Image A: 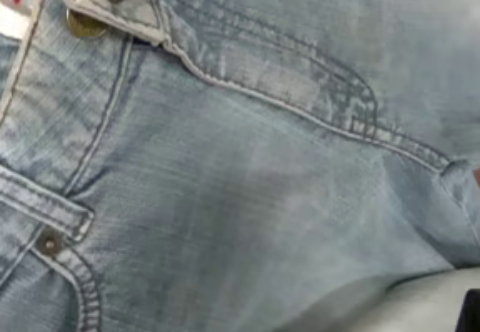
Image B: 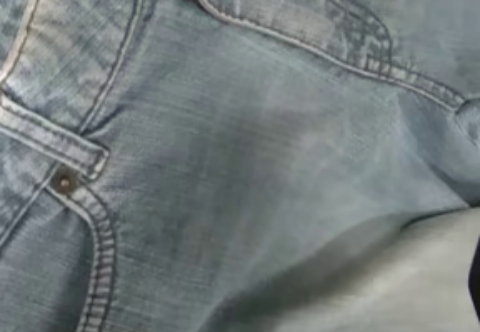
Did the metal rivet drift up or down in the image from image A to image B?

up

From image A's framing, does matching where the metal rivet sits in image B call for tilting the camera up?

no

